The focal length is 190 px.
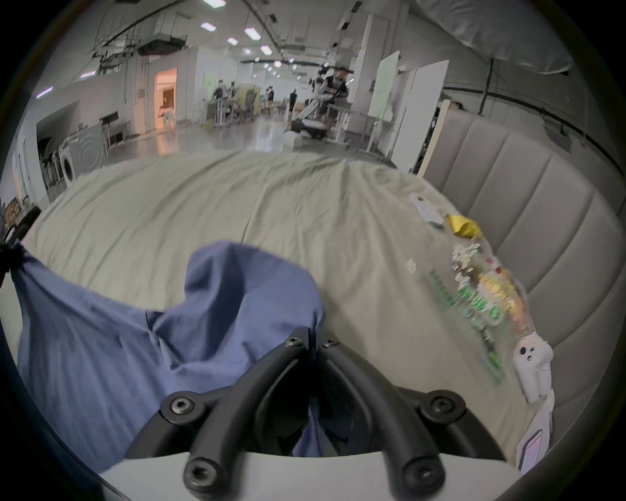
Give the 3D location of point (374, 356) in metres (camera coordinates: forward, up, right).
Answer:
(0.165, -0.110, 0.063)

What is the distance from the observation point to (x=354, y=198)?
395mm

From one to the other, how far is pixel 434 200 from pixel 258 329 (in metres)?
0.59

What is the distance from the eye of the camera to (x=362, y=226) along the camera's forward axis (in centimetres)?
32.1

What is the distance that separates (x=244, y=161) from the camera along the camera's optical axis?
1.618 feet

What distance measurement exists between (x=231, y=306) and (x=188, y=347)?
6.2 centimetres

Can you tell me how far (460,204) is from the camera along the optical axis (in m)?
0.47

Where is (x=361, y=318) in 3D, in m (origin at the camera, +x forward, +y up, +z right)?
(0.196, -0.076, 0.055)

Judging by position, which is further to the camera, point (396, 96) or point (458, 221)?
point (396, 96)

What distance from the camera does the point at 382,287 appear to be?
0.23 m

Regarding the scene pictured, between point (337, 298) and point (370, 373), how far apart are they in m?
0.15

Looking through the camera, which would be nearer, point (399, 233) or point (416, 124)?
point (399, 233)

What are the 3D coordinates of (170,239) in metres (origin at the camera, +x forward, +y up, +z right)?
(0.234, 0.018, -0.222)

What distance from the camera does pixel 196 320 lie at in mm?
148

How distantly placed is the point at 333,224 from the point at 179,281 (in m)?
0.25

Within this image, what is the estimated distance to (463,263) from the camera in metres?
0.23

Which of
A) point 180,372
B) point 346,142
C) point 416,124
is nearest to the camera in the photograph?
point 180,372

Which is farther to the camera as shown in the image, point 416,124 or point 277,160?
point 416,124

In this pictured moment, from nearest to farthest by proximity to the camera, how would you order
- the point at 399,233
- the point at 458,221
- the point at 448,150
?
the point at 399,233 → the point at 458,221 → the point at 448,150

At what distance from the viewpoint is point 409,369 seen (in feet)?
0.51

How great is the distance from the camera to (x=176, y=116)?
391.8 centimetres

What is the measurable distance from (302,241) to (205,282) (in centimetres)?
14.7

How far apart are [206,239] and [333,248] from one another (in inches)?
7.48
